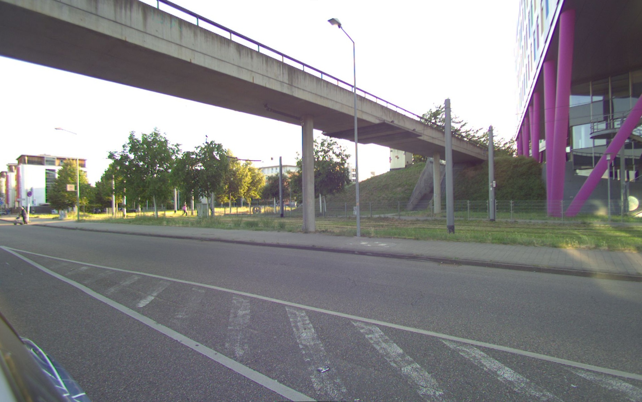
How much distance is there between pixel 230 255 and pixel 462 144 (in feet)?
93.3

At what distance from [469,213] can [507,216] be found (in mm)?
3052

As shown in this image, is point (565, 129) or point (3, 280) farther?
point (565, 129)

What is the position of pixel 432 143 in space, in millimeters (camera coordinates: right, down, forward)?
(9202, -4312, 26312)

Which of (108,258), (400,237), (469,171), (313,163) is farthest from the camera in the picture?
(469,171)

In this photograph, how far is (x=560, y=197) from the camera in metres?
23.5

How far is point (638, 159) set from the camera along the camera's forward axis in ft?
89.4

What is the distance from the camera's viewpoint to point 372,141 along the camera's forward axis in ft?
81.5

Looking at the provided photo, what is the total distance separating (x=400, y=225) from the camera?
23428 mm

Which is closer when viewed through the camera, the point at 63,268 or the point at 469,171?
the point at 63,268

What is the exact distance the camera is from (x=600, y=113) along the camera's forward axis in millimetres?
29016

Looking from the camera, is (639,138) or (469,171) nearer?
(639,138)

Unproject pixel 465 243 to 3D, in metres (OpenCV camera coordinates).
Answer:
(5.19, 1.47, 11.60)

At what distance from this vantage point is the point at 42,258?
972 centimetres

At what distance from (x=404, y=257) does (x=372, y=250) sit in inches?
50.8

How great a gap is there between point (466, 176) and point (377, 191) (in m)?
10.9

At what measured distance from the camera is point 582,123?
99.2 feet

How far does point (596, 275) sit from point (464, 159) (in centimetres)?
3272

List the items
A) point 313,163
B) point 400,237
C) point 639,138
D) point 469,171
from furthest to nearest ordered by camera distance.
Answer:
point 469,171
point 639,138
point 313,163
point 400,237

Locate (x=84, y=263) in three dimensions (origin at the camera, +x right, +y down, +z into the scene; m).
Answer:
(-6.12, 1.64, 8.83)

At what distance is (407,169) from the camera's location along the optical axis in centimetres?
4569

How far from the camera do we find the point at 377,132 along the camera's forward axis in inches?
854

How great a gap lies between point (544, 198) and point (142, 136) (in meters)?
35.9
